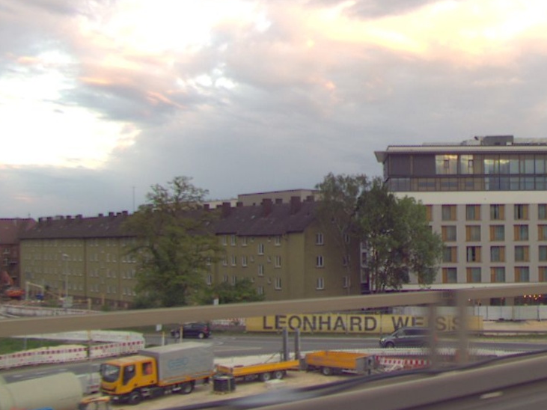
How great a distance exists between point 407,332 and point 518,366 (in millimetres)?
11346

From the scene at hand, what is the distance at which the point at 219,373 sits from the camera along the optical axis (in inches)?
1991

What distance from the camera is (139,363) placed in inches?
1807

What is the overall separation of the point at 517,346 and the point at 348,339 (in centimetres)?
1613

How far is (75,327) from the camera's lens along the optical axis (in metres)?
80.1

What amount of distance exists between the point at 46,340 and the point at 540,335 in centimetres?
4686

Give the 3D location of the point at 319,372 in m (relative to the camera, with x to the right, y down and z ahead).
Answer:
(3.47, 11.77, 53.87)

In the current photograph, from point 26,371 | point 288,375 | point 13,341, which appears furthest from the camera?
point 13,341

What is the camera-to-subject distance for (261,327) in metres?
76.6

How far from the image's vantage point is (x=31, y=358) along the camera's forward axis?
58029 mm

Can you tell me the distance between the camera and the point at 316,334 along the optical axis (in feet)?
245

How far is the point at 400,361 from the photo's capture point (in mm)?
52608

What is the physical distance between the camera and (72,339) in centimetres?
7090

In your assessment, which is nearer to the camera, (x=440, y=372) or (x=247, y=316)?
(x=440, y=372)

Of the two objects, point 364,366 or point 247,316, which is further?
point 247,316

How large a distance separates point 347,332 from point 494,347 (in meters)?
16.1

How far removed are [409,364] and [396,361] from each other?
5.40 feet

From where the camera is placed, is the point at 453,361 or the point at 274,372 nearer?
the point at 274,372

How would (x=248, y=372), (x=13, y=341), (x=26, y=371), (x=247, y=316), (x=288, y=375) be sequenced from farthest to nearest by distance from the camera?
(x=247, y=316), (x=13, y=341), (x=26, y=371), (x=288, y=375), (x=248, y=372)

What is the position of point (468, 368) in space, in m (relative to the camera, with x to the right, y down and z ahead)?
(14.41, 11.61, 53.11)

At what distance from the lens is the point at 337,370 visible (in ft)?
171

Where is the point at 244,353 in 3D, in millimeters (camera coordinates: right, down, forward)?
(-2298, 12172, 63780)

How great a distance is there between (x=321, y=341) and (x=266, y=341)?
5145mm
